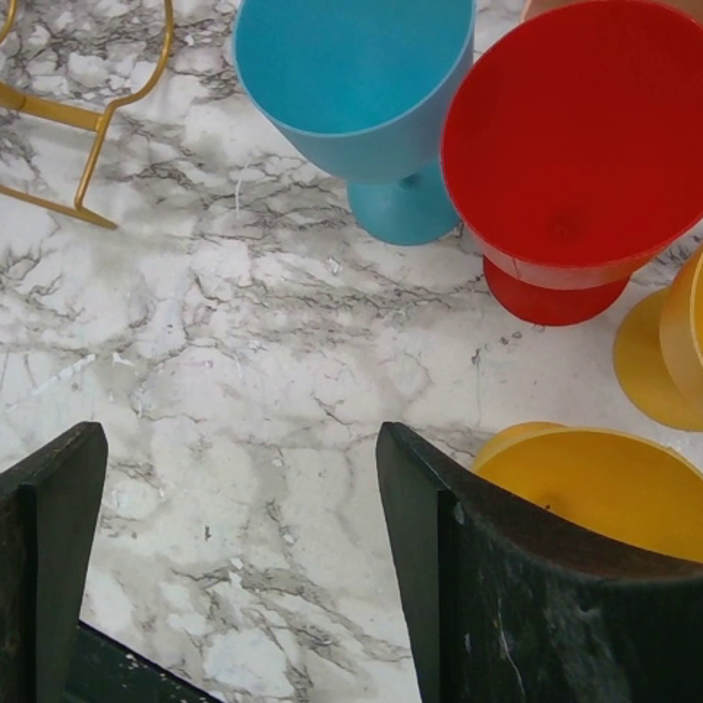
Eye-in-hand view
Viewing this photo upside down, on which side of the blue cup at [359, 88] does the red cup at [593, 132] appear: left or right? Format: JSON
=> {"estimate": "left"}
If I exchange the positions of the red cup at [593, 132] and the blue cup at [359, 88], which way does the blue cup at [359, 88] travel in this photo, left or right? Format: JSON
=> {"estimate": "right"}
